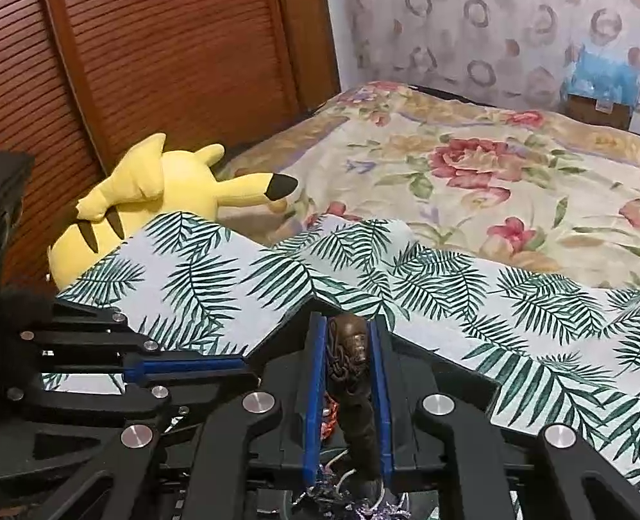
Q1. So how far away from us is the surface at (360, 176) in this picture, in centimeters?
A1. ~99.0 centimeters

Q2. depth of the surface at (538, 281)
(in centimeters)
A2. ~60.6 centimeters

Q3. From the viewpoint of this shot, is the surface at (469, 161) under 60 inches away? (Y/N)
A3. Y

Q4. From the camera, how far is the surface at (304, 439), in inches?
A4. ~3.0 inches

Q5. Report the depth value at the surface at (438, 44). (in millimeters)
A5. ~1760 millimeters

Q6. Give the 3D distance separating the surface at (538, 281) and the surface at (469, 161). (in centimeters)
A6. ~47.0 centimeters

